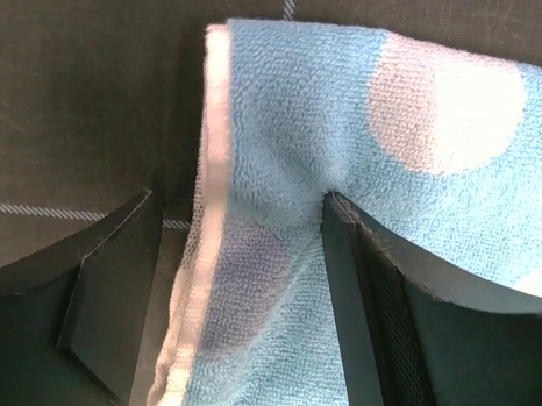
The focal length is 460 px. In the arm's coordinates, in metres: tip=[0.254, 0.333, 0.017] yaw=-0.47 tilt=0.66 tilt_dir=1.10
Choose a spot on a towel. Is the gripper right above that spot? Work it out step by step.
Towel: at (480, 156)
Where the gripper would land: (239, 208)
Gap right in the picture ≈ 0.073 m
Gap up in the picture ≈ 0.020 m
Picture right, in the arm's axes = (cos(yaw), sin(yaw)) = (cos(-0.47), sin(-0.47)) = (0.892, -0.453)
Picture up, in the arm's axes = (-sin(yaw), cos(yaw)) = (0.453, 0.892)
Move = gap right × picture right + gap up × picture up = 0.073 × (0.892, -0.453) + 0.020 × (0.453, 0.892) = (0.074, -0.015) m
Goal = tip + move = (0.254, 0.333) + (0.074, -0.015) = (0.328, 0.318) m
Distance to move = √(0.074² + (-0.015)²) = 0.076 m
Lined up (within 0.02 m)? 0.076 ≥ 0.02, so no
